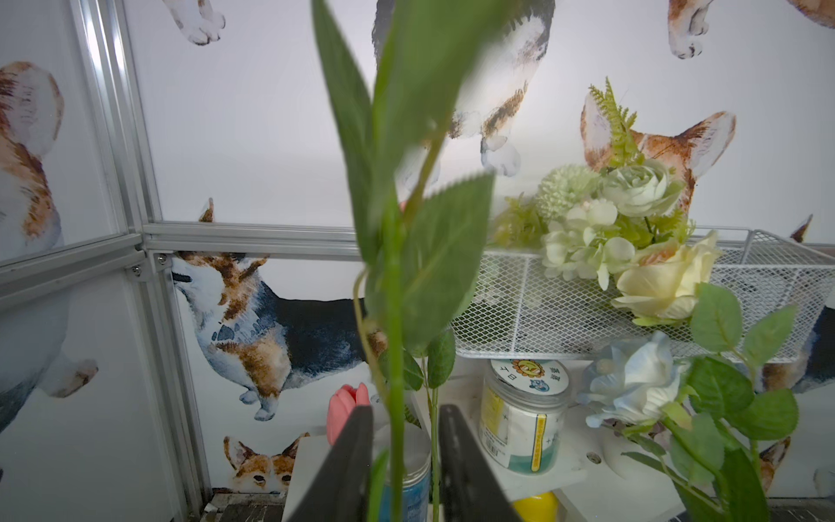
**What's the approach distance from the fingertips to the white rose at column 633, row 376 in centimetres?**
9.8

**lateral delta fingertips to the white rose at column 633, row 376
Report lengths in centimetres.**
right by 17.3

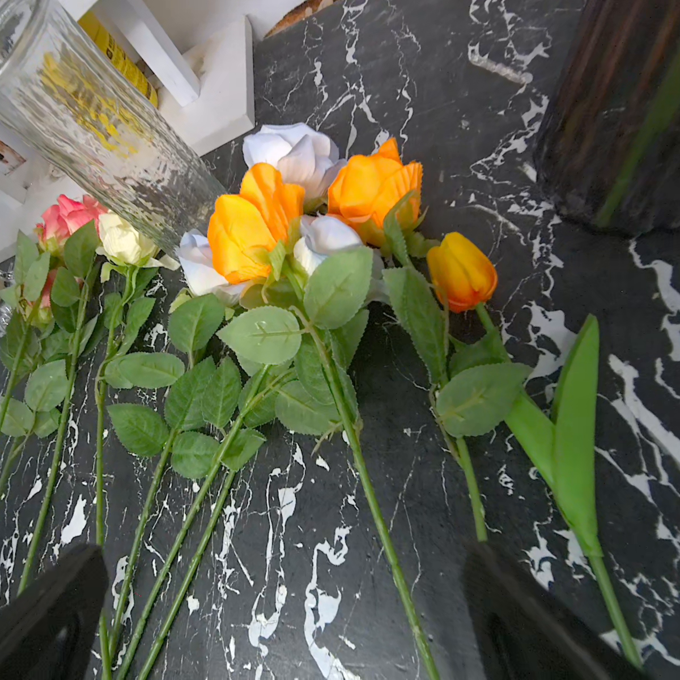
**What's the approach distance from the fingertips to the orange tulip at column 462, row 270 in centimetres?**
15.2

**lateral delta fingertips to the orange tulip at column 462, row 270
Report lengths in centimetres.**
right by 10.0

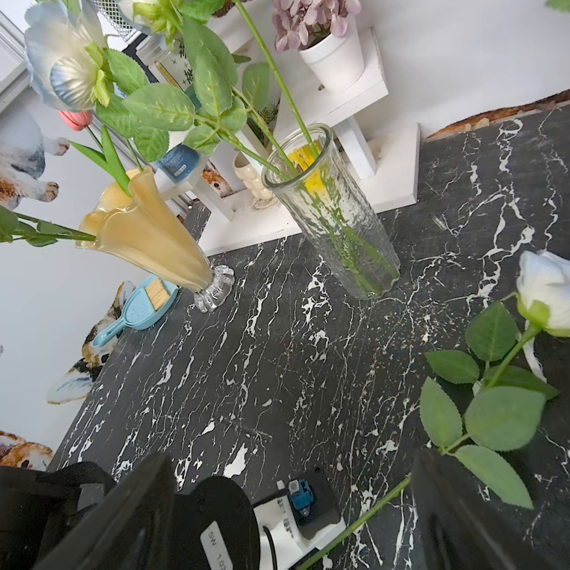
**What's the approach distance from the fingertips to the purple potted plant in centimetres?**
33.8

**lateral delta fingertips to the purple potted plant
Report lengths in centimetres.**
right by 2.2

